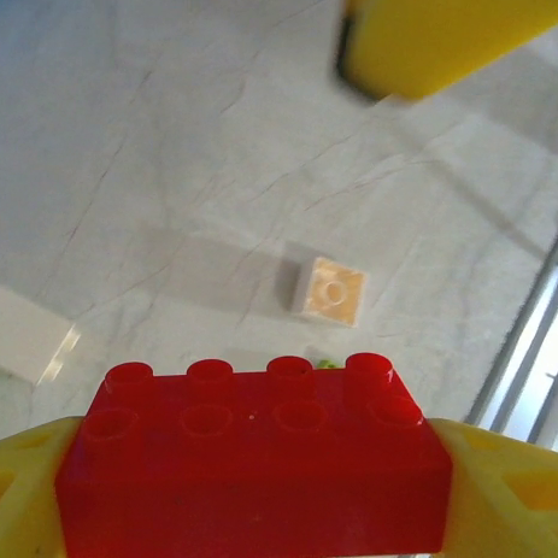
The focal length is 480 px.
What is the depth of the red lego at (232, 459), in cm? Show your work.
Actual span ≈ 6.1 cm
Opposite edges: (62, 466), (445, 451)
Span in pixels = √((445 - 62)² + (466 - 451)²) = 383 px
Distance from the camera = focal length · actual span / span in pixels = 480 · 6.1 / 383 = 7.6 cm
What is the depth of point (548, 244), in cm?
33.6
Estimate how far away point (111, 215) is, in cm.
24.5
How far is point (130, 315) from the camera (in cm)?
24.2
